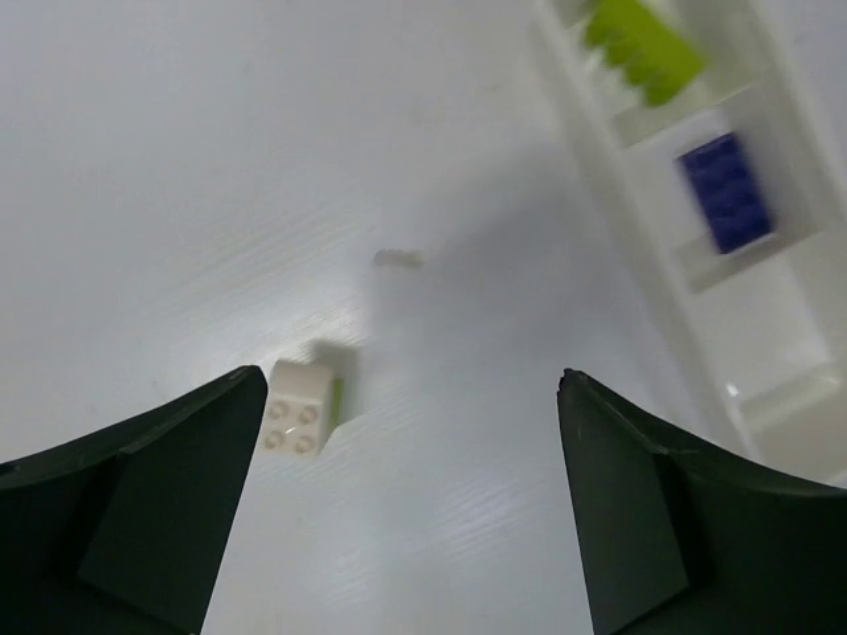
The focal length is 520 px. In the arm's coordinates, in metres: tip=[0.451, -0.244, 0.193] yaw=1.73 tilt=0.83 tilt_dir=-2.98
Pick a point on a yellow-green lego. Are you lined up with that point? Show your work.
Yellow-green lego: pixel (657, 60)
Going straight down, the gripper lands at: (417, 333)
Offset right in the image ≈ 0.126 m
Offset up in the image ≈ 0.148 m
Image right, in the arm's axes = (cos(yaw), sin(yaw)) = (cos(1.73), sin(1.73)) = (-0.159, 0.987)
Image up, in the arm's axes = (-sin(yaw), cos(yaw)) = (-0.987, -0.159)
Move = offset right × image right + offset up × image up = 0.126 × (-0.159, 0.987) + 0.148 × (-0.987, -0.159) = (-0.166, 0.101) m
New position = tip + move = (0.451, -0.244) + (-0.166, 0.101) = (0.285, -0.143) m
Length of the move = √((-0.166)² + 0.101²) = 0.194 m
Lined up (within 0.02 m)? 0.194 ≥ 0.02, so no
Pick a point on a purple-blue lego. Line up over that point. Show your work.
Purple-blue lego: pixel (721, 179)
Going straight down, the gripper lands at: (417, 333)
Offset right in the image ≈ 0.176 m
Offset up in the image ≈ 0.091 m
Image right, in the arm's axes = (cos(yaw), sin(yaw)) = (cos(1.73), sin(1.73)) = (-0.159, 0.987)
Image up, in the arm's axes = (-sin(yaw), cos(yaw)) = (-0.987, -0.159)
Move = offset right × image right + offset up × image up = 0.176 × (-0.159, 0.987) + 0.091 × (-0.987, -0.159) = (-0.118, 0.159) m
New position = tip + move = (0.451, -0.244) + (-0.118, 0.159) = (0.333, -0.085) m
Length of the move = √((-0.118)² + 0.159²) = 0.198 m
Lined up before the move (within 0.02 m)? 0.198 ≥ 0.02, so no
